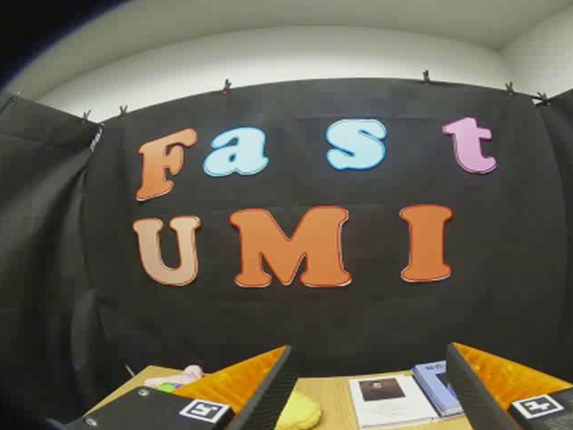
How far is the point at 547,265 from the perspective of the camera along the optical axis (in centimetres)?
69.9

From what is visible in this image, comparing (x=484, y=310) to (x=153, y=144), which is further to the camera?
(x=153, y=144)

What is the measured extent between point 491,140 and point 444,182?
10.94 inches

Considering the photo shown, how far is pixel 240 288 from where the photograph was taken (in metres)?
0.878

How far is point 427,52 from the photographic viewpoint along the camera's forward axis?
61.15 inches

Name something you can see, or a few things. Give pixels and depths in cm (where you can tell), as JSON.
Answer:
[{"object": "blue book", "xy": [437, 385]}, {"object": "white booklet", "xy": [390, 400], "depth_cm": 55.9}]

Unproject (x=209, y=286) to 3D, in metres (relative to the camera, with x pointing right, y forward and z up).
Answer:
(-0.254, 0.895, -0.245)

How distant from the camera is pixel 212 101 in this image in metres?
0.988

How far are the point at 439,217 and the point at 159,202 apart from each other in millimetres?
912

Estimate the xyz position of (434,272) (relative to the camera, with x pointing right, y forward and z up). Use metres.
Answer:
(0.439, 0.786, -0.196)

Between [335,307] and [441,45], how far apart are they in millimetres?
2055

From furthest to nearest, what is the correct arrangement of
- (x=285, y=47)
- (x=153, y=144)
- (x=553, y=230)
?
(x=285, y=47), (x=153, y=144), (x=553, y=230)

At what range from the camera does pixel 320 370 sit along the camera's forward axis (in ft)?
2.638

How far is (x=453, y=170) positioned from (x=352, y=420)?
2.870ft

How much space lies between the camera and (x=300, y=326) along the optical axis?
83.3 cm

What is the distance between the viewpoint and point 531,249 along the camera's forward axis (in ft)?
2.375

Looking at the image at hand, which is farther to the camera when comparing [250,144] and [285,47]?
[285,47]

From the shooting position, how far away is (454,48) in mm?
1541
